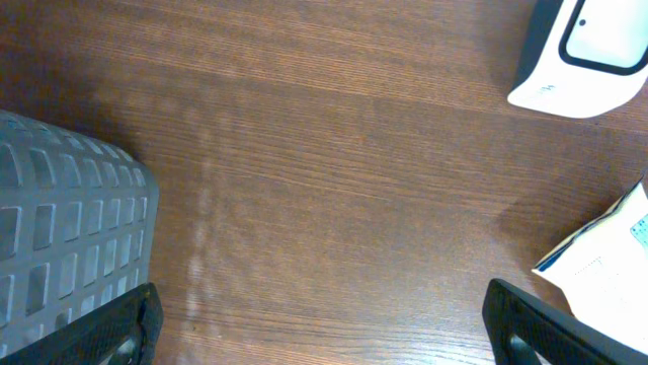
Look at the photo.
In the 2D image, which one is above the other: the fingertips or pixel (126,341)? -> The fingertips
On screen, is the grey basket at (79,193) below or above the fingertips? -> Above
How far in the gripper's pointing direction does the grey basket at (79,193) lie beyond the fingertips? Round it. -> 11 cm
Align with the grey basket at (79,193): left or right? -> Left
